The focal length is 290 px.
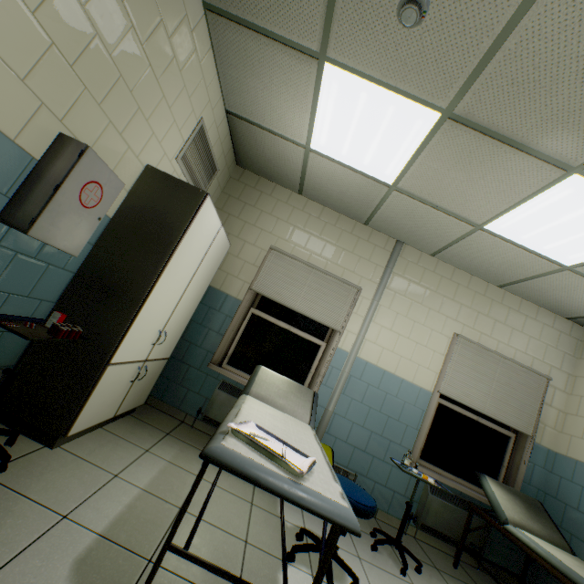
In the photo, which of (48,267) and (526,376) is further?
(526,376)

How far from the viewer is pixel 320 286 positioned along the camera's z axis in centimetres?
385

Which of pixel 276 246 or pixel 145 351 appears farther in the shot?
pixel 276 246

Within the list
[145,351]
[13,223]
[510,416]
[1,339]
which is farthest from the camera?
[510,416]

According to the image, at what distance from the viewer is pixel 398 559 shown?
2.71 meters

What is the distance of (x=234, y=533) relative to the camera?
2014mm

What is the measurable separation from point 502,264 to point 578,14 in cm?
257

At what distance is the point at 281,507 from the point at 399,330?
2.48m

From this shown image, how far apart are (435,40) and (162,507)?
11.2 ft

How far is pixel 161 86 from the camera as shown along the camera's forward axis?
2.18 m

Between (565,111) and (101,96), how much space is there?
9.30ft

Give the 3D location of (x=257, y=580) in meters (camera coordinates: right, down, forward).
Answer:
(-0.20, 1.70, 1.71)

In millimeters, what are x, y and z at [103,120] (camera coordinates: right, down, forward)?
(-1202, -1092, 1863)

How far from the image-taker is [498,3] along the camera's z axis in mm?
1488

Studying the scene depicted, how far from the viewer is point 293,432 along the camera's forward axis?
225 cm

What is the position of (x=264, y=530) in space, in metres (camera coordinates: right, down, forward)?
(-0.21, 1.80, 2.20)

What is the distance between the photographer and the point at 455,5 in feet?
5.15

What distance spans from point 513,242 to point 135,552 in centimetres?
398

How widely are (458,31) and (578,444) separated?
4.43 meters

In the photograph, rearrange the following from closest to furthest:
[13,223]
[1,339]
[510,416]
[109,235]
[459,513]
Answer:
[13,223] < [1,339] < [109,235] < [459,513] < [510,416]

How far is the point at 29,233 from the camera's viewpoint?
1527mm

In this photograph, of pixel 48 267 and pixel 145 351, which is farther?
pixel 145 351

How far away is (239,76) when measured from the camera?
8.71ft
